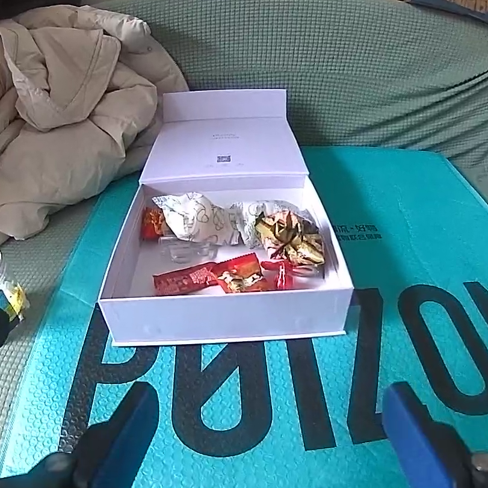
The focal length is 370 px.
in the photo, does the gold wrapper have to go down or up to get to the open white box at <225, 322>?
down

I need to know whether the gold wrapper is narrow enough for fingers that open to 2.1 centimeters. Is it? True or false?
False

